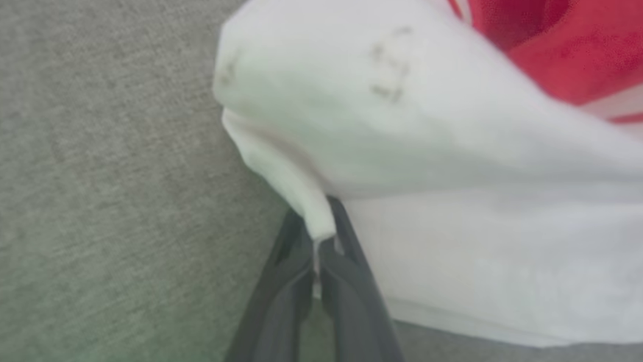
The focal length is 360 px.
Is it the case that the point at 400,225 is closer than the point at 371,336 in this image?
No

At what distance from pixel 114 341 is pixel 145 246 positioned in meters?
0.023

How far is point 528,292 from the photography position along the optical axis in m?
0.096

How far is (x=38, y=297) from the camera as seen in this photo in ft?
0.267

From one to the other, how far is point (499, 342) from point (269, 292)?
0.228ft

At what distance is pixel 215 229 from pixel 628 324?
0.121 m

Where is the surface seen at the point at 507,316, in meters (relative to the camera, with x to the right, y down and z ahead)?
(0.051, 0.037, 0.096)

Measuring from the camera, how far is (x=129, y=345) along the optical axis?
0.270 feet

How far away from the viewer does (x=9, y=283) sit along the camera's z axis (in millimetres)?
81

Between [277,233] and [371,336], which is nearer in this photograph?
[371,336]

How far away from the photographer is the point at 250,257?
0.089 metres

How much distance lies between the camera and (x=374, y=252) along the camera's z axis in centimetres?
9.3

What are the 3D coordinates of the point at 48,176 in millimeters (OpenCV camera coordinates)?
(-65, -1, 85)

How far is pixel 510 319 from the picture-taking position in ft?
0.315

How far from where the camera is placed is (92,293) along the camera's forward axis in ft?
0.272

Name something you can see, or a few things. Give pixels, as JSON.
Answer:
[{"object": "garment", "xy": [450, 171]}]

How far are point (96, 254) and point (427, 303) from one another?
8.2 cm
